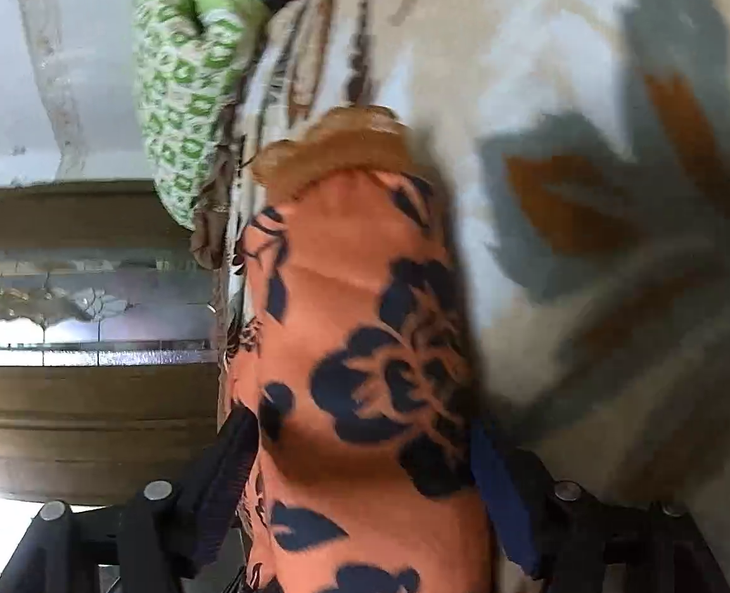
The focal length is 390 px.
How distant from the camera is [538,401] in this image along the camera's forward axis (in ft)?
0.344

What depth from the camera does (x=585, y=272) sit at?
9.2 centimetres

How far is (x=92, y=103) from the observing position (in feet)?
2.677

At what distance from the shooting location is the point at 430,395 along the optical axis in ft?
0.352

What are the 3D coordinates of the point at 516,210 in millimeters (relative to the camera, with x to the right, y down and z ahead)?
(48, -28, 115)

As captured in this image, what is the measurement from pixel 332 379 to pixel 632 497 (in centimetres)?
8.8

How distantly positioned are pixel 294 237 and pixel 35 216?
135.3 centimetres

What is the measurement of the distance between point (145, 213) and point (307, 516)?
128.8 cm

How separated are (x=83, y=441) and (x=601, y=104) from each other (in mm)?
1250

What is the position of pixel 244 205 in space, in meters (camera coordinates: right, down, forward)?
(-0.163, -0.124, 0.502)

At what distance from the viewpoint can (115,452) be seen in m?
0.886

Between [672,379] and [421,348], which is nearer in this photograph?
[672,379]

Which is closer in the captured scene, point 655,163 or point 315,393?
point 655,163

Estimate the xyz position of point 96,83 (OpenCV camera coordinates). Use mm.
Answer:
(-727, -588, 756)

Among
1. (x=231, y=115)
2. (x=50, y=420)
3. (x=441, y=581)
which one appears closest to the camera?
(x=441, y=581)

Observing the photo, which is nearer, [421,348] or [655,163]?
[655,163]

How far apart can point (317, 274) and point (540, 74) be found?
0.097 metres

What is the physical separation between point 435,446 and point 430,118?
0.434 ft

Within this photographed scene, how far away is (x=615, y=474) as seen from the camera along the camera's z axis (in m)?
0.078

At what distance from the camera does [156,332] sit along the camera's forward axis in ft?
3.490

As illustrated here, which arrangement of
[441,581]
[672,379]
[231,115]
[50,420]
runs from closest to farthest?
[672,379]
[441,581]
[231,115]
[50,420]

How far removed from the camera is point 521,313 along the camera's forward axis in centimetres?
11.3

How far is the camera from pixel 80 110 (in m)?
0.822
